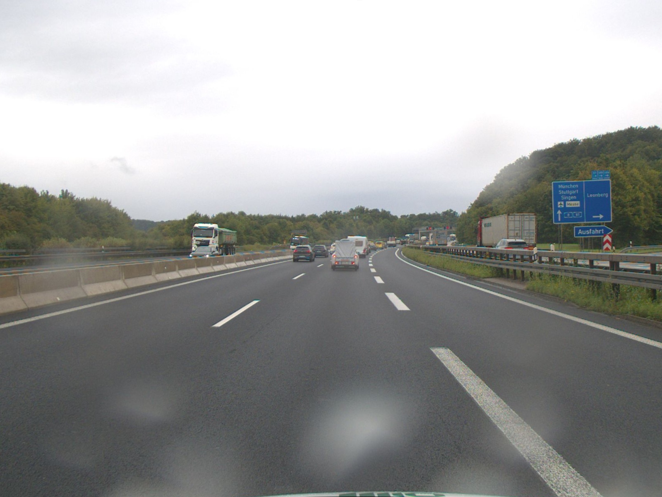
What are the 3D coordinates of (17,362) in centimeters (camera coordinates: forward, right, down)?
(904, -415, 144)

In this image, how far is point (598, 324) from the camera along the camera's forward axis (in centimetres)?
1326

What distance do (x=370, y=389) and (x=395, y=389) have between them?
284 millimetres

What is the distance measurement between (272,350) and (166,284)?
16491 millimetres

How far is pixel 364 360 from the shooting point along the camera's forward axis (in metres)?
9.08

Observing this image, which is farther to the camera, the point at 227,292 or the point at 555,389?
the point at 227,292

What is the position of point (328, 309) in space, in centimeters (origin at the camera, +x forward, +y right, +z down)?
(1619, -7, 141)

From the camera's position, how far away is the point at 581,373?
8110 mm

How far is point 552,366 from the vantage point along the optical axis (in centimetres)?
852

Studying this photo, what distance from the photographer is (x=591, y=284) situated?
1915cm

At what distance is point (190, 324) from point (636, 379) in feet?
28.2

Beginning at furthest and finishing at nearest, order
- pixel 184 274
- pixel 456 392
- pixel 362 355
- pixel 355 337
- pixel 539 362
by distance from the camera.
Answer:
pixel 184 274 > pixel 355 337 > pixel 362 355 > pixel 539 362 > pixel 456 392

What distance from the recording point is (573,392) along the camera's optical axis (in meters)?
7.04

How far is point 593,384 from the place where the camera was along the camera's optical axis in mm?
7459

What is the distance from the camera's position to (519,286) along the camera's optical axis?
80.9ft

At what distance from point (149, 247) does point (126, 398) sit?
6892 cm

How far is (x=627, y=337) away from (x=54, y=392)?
912 centimetres

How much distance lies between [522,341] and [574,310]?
20.3 feet

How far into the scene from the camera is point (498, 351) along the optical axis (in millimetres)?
9831

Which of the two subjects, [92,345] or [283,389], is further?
[92,345]

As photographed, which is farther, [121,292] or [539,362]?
[121,292]

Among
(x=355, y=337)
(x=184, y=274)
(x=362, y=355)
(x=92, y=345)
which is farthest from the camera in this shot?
(x=184, y=274)

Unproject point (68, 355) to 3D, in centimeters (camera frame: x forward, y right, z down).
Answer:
(942, -363, 141)
